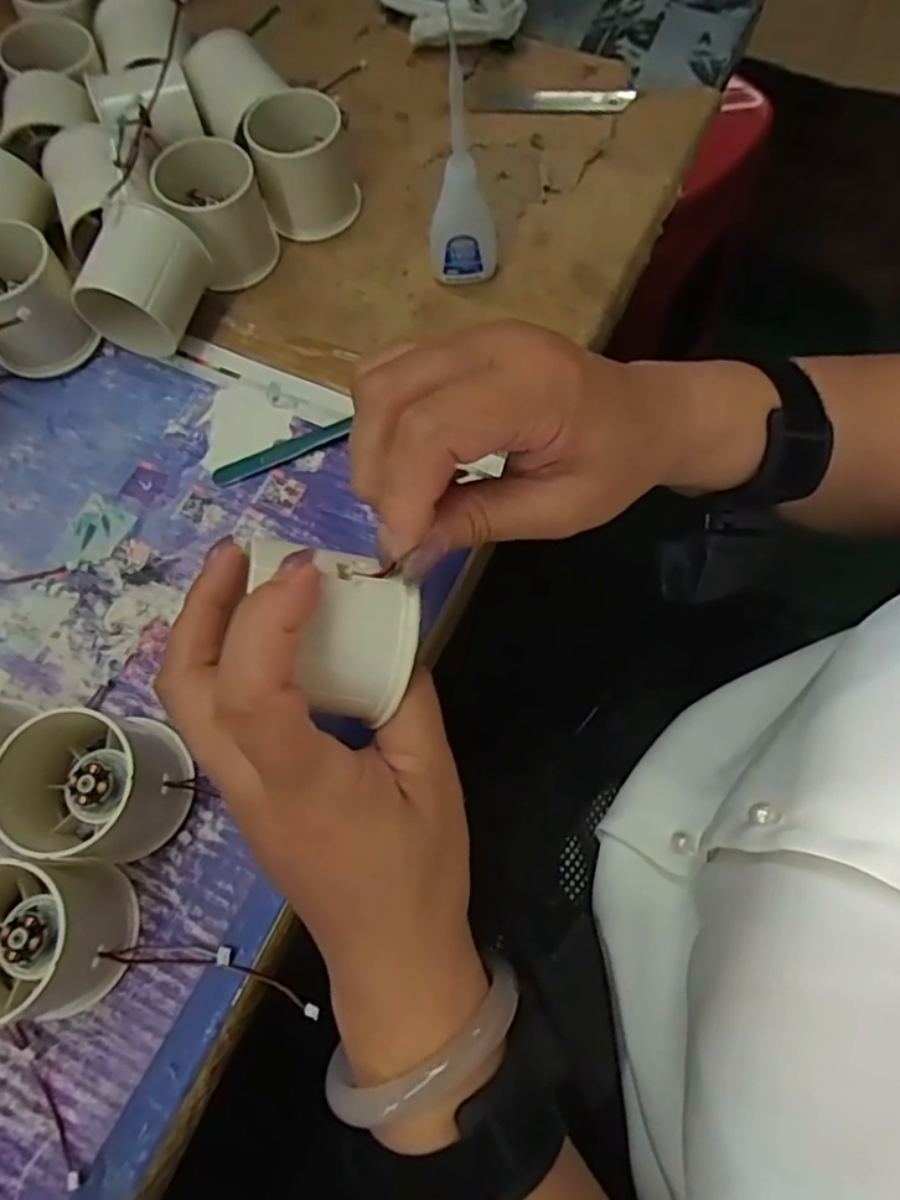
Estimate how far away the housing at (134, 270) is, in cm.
34.7
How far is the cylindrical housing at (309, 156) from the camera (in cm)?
38.3
